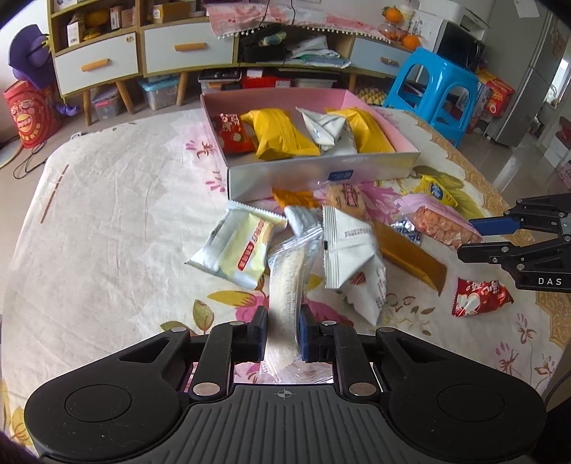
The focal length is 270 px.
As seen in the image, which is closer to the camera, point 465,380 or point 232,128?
point 465,380

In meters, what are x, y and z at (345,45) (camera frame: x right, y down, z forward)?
(0.286, -0.965, 0.980)

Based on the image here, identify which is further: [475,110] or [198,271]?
[475,110]

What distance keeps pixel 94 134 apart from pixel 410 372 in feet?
1.596

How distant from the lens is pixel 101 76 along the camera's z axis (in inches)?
27.66

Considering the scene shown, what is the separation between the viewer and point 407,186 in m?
0.330

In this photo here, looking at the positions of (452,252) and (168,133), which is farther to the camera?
(168,133)

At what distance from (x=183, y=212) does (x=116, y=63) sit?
0.983 m

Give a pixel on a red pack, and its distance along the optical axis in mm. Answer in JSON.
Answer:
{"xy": [232, 134], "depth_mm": 303}

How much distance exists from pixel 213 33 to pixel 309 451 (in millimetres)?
1168

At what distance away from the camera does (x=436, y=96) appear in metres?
0.886

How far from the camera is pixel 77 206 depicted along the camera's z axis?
0.786 feet

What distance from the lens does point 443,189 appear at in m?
0.312

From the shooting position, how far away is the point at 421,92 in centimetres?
125.4

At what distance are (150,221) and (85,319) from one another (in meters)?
0.117

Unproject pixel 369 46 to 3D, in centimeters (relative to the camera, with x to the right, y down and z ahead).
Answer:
(40.4, -96.9, 97.4)

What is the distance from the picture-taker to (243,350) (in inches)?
3.89

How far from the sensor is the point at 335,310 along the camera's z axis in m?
0.214
